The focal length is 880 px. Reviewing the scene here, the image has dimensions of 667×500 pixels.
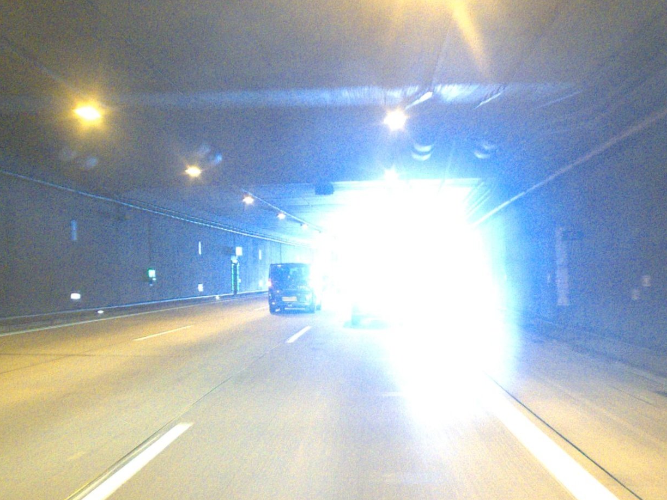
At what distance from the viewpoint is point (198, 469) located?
697cm

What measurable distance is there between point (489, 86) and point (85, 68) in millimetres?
7967

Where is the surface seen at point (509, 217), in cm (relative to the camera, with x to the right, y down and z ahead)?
(704, -127, 3501)

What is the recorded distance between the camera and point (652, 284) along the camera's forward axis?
16.4 m

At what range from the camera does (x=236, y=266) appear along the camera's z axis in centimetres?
6266

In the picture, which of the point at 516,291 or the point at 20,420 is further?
the point at 516,291

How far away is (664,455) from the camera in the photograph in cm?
752

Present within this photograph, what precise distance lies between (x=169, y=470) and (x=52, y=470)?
0.89 metres

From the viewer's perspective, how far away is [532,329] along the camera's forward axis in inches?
949

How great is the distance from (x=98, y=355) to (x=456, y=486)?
11591mm

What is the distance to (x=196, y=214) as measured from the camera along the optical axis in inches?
1931

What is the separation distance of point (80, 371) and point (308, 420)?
19.0ft

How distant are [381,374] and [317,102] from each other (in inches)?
370

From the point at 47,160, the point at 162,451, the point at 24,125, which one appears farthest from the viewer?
the point at 47,160

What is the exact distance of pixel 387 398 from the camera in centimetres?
1088

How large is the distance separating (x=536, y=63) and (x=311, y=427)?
9.58m

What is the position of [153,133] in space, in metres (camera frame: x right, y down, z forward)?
(-5.45, -3.36, 27.09)

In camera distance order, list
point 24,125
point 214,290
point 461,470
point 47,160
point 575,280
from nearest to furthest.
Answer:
1. point 461,470
2. point 575,280
3. point 24,125
4. point 47,160
5. point 214,290

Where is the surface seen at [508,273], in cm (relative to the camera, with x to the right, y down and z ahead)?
(715, 93, 3570)

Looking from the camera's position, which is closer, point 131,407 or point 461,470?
point 461,470

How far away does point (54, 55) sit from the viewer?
1485cm

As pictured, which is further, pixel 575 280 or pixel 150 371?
pixel 575 280

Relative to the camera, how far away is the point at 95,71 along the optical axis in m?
16.0
